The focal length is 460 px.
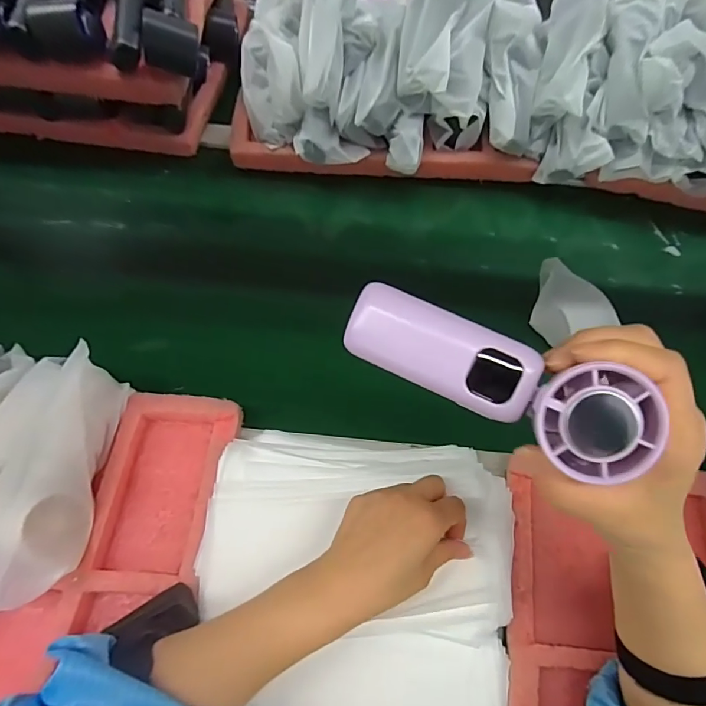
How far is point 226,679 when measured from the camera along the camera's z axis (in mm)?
278

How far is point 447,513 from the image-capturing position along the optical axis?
328 millimetres

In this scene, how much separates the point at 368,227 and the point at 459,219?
0.473 feet

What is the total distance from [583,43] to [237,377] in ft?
1.880

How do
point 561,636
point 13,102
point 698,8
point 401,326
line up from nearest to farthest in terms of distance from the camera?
point 401,326, point 561,636, point 698,8, point 13,102

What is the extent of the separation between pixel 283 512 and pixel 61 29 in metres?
0.603

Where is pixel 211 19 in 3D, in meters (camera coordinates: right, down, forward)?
(-0.197, -0.477, 0.739)

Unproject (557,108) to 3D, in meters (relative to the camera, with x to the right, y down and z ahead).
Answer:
(0.251, -0.293, 0.561)

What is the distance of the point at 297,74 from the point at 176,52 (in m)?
0.138

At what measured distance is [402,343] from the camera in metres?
0.227

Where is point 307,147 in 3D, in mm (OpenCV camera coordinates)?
(-51, -250, 601)

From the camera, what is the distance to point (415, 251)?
0.773 meters

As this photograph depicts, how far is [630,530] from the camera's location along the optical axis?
20.7 centimetres

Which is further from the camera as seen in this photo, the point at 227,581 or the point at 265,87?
the point at 265,87

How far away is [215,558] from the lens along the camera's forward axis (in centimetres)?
36.7

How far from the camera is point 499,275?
2.437ft

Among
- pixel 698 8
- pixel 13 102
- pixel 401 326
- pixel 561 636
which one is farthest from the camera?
pixel 13 102

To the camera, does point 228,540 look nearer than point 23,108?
Yes

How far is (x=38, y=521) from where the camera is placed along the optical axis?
35.9 cm

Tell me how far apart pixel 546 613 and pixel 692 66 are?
2.045 ft

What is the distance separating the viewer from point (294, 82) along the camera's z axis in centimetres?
59.5

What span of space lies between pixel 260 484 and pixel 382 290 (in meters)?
0.233
